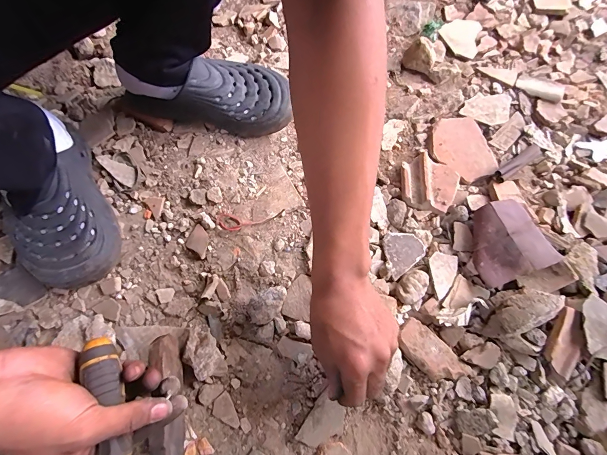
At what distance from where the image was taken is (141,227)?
449mm

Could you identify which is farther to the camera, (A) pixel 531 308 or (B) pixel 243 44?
(B) pixel 243 44

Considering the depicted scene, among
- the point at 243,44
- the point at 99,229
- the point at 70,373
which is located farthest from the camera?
the point at 243,44

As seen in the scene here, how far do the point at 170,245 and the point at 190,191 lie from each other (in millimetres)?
87

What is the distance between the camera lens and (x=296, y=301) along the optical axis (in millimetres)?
415

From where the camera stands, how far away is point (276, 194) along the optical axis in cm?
46.5

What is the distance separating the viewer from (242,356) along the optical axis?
0.393 meters

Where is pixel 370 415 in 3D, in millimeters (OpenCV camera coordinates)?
(79, 222, 374)

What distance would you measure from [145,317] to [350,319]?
0.271 meters

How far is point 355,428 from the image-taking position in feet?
1.213

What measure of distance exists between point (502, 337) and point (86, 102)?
0.701m

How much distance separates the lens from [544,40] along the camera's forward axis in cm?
59.4

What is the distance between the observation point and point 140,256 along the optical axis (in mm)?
434

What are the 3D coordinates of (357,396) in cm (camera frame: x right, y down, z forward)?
(5.1, 15.9, 29.8)

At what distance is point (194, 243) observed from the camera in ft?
1.437

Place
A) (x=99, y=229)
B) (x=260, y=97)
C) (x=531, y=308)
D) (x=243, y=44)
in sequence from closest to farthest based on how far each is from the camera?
(x=531, y=308), (x=99, y=229), (x=260, y=97), (x=243, y=44)

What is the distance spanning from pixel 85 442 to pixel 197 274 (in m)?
0.223

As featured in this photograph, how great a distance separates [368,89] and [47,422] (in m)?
0.328

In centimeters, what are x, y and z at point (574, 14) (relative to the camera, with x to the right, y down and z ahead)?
(51.5, -40.5, 60.4)

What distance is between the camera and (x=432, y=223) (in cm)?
45.4

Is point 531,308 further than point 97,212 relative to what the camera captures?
No

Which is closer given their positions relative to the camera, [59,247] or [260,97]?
[59,247]

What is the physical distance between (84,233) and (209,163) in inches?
7.56
